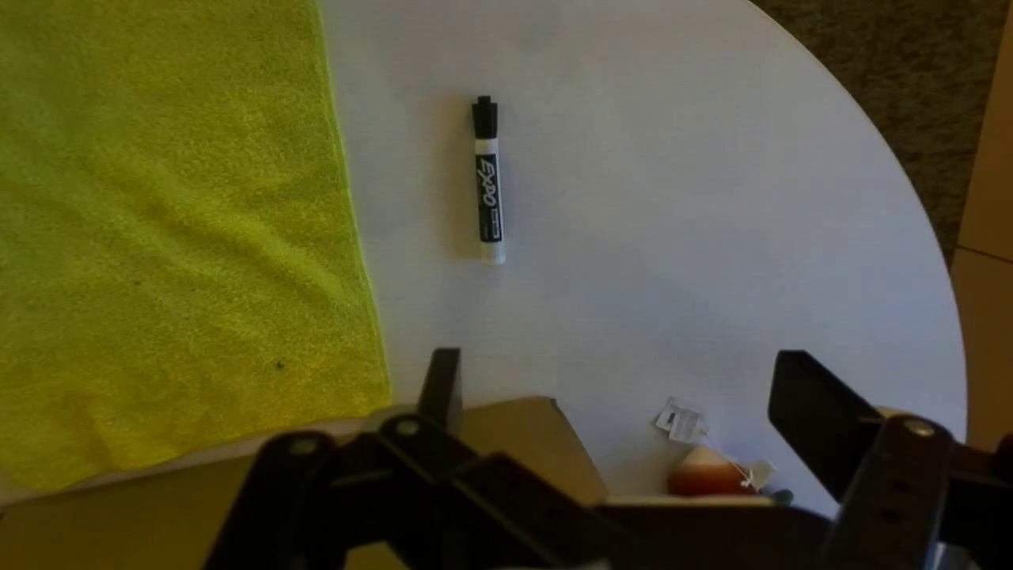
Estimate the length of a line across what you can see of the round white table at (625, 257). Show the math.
Actual size ≈ 49.8 cm
Edges: (365, 257), (942, 257)
Apparent size = 942 − 365 = 577 px
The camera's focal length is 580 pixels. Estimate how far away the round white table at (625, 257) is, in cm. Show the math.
Depth = focal length × actual size ÷ apparent size = 580 × 49.8 ÷ 577 = 50.1 cm
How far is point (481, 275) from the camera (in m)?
0.465
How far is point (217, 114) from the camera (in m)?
0.380
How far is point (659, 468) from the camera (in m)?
0.581
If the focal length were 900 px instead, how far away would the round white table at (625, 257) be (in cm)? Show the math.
Depth = focal length × actual size ÷ apparent size = 900 × 49.8 ÷ 577 = 77.7 cm
